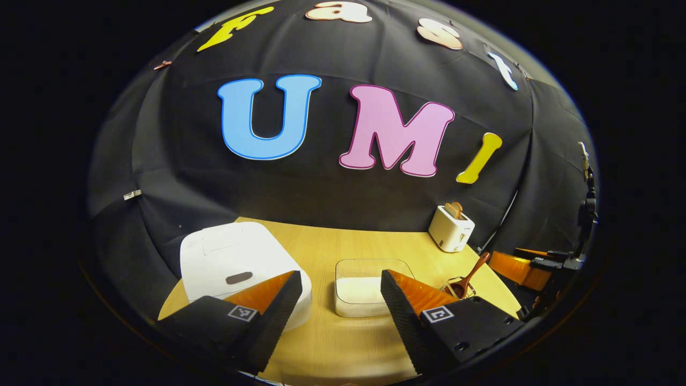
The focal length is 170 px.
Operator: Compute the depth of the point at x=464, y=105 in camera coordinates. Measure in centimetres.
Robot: 38.1cm or so.
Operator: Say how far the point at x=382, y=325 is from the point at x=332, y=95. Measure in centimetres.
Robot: Around 69.6cm.
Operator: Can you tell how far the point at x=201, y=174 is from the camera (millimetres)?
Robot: I'd estimate 491mm.
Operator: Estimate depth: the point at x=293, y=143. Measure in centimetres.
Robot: 46.8cm.
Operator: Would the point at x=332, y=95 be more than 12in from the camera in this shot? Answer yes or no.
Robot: yes
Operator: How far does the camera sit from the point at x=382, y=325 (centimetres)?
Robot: Close to 30.5cm.
